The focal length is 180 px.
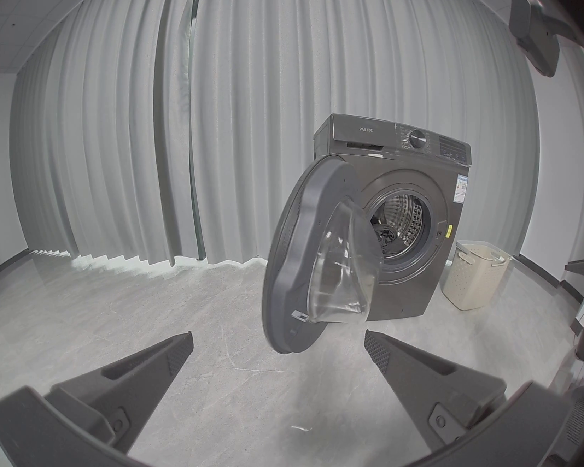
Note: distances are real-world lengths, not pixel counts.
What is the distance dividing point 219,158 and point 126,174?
0.598 meters

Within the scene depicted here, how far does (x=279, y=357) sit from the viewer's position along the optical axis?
62.1 cm

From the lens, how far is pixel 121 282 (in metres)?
0.928

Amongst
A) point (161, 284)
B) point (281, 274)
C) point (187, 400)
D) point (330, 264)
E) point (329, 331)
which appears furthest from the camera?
point (161, 284)

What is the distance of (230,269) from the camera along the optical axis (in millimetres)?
1219

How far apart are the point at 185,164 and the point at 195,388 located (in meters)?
1.133

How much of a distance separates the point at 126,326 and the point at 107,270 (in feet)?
2.676

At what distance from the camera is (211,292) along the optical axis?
0.964 meters

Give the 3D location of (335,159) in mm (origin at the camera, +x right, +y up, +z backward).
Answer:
(82, 137, -329)

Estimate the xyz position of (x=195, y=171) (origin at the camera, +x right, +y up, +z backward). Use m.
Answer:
(-0.578, 0.384, -0.999)

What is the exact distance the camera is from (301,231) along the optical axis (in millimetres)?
255

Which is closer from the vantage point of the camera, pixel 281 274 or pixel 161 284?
pixel 281 274

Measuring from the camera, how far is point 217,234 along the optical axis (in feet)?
3.902

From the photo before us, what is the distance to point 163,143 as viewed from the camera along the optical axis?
0.880 meters

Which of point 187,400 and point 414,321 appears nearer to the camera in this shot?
point 187,400

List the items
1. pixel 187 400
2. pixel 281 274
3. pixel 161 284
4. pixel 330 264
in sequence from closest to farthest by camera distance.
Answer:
1. pixel 281 274
2. pixel 330 264
3. pixel 187 400
4. pixel 161 284

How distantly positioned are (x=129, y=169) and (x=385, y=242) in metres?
1.454

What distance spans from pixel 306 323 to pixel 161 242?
1.142 meters

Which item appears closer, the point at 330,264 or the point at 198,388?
the point at 330,264

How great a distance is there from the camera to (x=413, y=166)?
547 mm

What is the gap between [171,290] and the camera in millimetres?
941

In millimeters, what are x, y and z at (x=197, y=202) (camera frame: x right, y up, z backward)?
(-596, 205, -1067)

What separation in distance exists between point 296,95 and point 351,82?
1.151 ft
